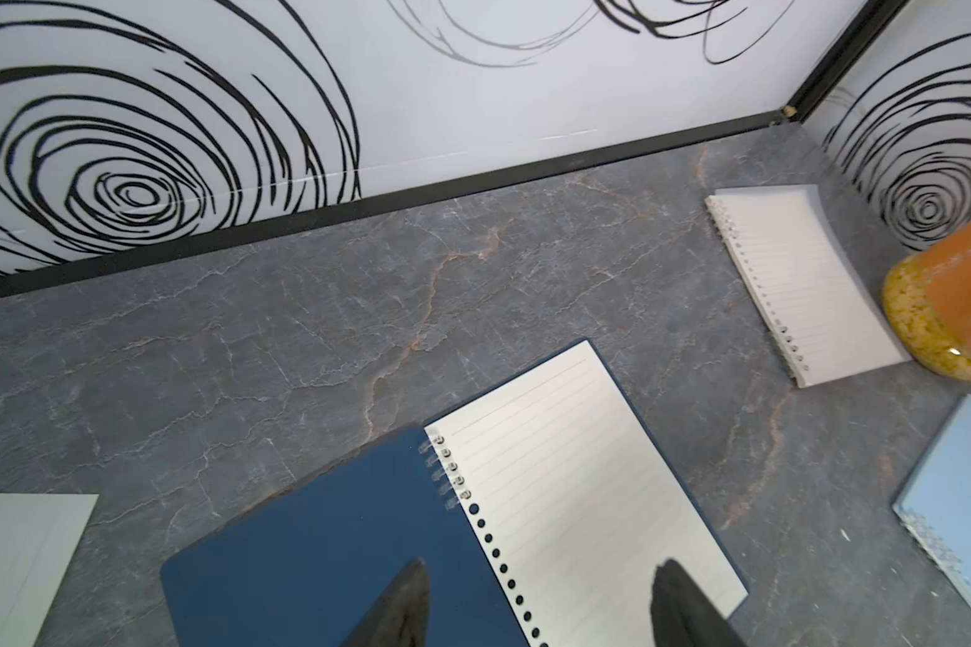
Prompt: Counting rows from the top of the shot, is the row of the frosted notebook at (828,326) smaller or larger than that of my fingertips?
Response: smaller

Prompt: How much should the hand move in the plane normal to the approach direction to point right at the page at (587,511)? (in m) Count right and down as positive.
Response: (0.030, 0.145)

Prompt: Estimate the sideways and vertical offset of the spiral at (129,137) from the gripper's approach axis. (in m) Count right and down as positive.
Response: (-0.259, -0.074)

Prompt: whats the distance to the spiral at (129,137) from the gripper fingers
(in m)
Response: 0.350

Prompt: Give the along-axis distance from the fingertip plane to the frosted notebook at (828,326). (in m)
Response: 0.318

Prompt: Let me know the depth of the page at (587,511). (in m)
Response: 0.290

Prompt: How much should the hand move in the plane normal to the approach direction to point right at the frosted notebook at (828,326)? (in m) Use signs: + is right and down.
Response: (0.288, 0.096)

